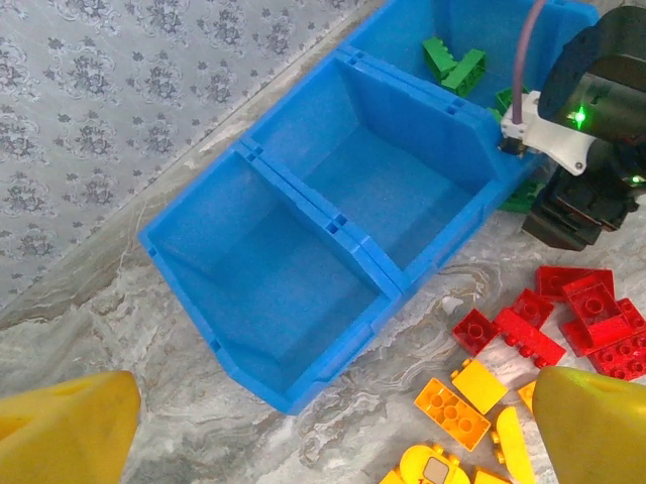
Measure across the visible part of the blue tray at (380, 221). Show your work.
Actual size ~ 24.8 cm
Opposite edges: (288, 93), (448, 259)
Apparent size = sqrt((448 - 288)**2 + (259 - 93)**2) = 231 px
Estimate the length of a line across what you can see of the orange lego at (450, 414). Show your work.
Actual size ~ 3.1 cm
Opposite edges: (441, 427), (462, 401)
Apparent size = sqrt((462 - 441)**2 + (427 - 401)**2) = 33 px
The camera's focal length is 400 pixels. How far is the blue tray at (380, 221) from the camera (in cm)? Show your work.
Depth = focal length * actual size / apparent size = 400 * 24.8 / 231 = 42.9 cm
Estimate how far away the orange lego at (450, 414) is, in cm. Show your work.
Depth = focal length * actual size / apparent size = 400 * 3.1 / 33 = 37.6 cm
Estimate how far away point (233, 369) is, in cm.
32.8
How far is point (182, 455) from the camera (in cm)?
43.9
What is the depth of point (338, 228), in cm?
34.7
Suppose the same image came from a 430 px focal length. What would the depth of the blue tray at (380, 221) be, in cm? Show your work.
Depth = focal length * actual size / apparent size = 430 * 24.8 / 231 = 46.2 cm
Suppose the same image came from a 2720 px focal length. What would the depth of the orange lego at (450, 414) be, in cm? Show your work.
Depth = focal length * actual size / apparent size = 2720 * 3.1 / 33 = 255.5 cm
